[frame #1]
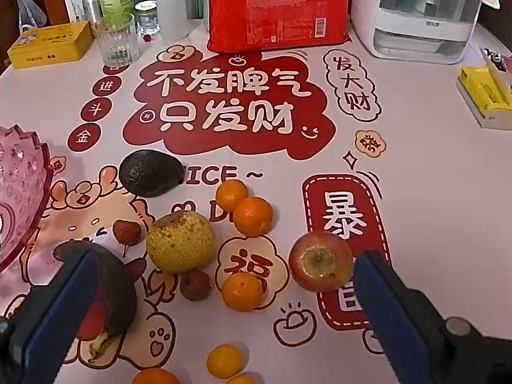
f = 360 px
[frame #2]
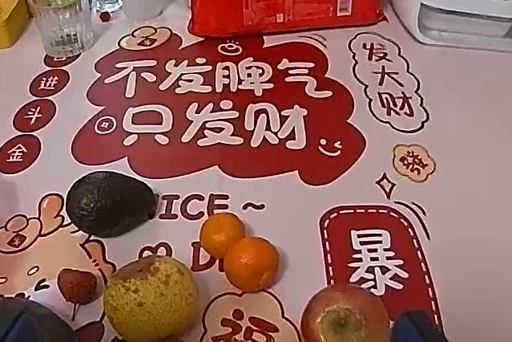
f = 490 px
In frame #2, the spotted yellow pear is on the left.
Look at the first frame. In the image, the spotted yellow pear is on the left.
